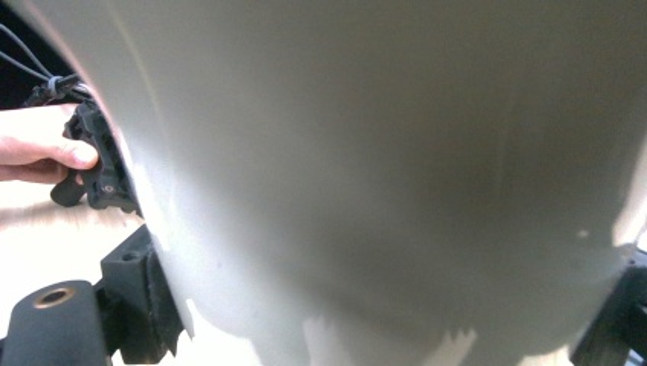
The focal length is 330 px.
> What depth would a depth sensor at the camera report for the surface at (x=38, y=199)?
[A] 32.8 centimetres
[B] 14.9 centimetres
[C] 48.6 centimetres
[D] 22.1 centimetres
A
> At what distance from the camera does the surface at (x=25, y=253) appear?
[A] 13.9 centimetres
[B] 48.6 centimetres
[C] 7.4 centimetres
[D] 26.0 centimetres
D
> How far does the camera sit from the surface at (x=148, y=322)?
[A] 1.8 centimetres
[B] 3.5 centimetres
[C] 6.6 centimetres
C
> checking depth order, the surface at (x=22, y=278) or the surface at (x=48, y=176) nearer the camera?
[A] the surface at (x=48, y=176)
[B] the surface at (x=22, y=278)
B
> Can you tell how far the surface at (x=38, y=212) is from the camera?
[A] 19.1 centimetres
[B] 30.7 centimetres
B
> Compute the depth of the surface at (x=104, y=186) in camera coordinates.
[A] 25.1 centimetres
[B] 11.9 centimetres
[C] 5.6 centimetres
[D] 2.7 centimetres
A
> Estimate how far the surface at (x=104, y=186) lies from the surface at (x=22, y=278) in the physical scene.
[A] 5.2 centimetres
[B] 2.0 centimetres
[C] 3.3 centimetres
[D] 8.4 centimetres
D
